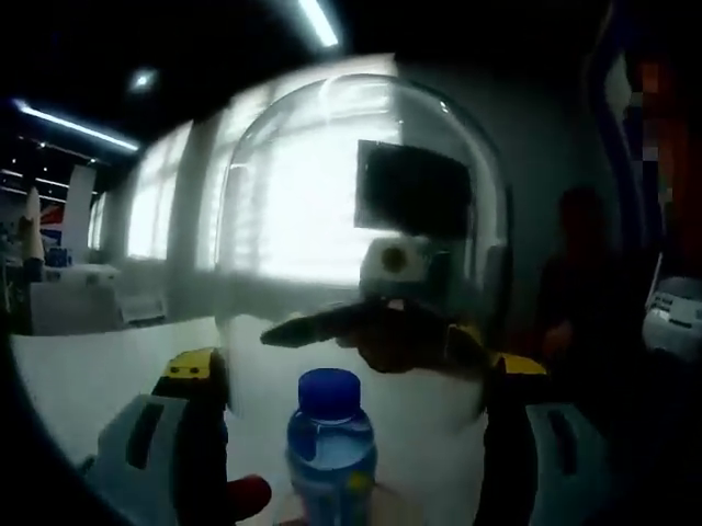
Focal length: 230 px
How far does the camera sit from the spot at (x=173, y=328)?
27.0 in.

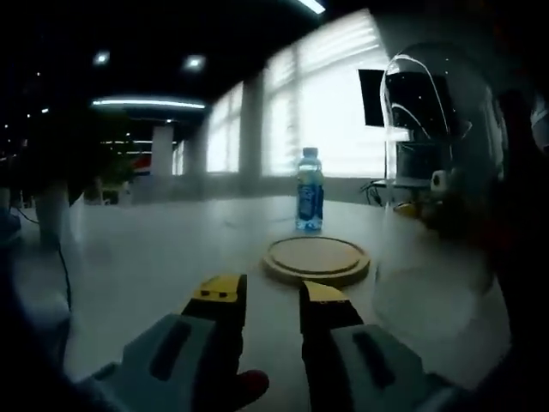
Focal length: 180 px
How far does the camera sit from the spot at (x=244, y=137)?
106.8 in.

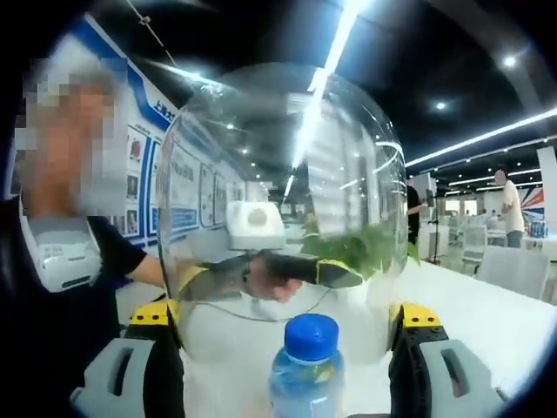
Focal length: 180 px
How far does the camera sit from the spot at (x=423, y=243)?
123.0 in.

